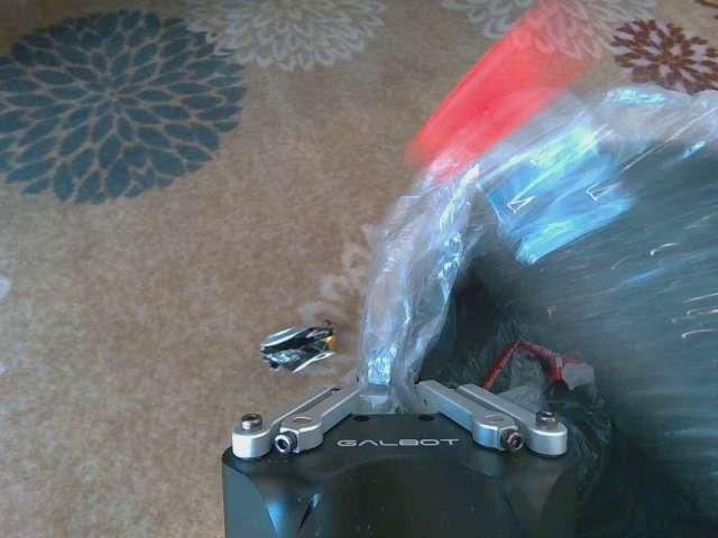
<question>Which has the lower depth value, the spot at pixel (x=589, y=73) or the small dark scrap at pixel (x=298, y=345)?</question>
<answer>the small dark scrap at pixel (x=298, y=345)</answer>
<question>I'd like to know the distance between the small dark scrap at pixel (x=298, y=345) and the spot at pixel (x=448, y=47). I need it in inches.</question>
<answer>23 inches</answer>
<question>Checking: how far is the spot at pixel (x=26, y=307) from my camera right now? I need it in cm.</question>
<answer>49 centimeters</answer>
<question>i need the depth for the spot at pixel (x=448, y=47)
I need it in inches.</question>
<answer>29 inches</answer>
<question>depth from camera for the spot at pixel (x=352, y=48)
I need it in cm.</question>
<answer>72 centimeters</answer>
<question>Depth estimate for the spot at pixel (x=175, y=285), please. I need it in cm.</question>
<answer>52 centimeters</answer>
